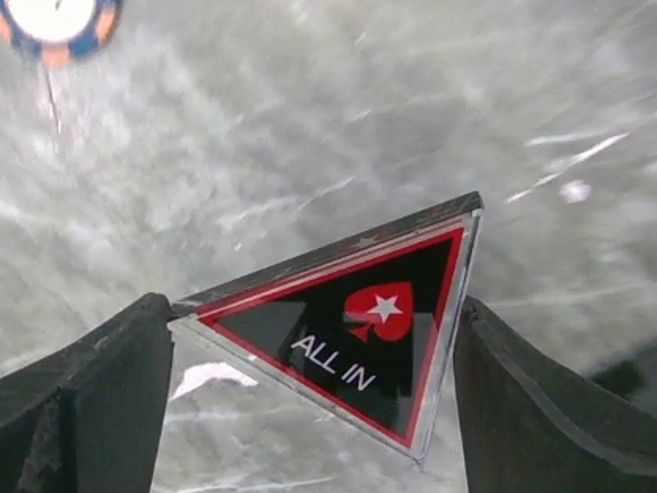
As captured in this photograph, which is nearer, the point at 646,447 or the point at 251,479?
the point at 646,447

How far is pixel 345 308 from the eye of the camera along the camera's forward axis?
146 mm

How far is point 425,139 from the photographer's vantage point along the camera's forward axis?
218mm

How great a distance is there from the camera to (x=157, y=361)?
0.132 m

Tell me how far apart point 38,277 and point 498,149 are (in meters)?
0.156

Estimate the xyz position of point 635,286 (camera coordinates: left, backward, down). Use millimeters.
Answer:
(-104, -230, 14)

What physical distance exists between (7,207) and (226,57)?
0.284ft

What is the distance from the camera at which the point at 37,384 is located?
0.095m

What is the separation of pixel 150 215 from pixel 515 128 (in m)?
0.121

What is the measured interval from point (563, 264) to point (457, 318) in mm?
92

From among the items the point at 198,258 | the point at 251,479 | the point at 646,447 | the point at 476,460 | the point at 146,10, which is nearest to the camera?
the point at 646,447

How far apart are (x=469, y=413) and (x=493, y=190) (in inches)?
4.36

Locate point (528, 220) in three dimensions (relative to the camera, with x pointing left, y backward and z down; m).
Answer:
(-0.066, -0.224, -0.009)

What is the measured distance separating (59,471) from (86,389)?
0.039ft

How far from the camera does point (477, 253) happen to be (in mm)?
227

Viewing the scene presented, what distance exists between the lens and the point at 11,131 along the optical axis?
0.709ft

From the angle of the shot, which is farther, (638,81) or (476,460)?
(638,81)

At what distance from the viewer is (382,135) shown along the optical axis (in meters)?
0.217

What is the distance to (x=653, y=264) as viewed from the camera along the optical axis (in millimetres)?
228

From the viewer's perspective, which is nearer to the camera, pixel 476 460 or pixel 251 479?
pixel 476 460

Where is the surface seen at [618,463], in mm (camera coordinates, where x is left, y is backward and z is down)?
(-26, -60, 19)

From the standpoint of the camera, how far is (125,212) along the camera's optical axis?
223mm

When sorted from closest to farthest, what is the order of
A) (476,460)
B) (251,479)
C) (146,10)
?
(476,460), (146,10), (251,479)
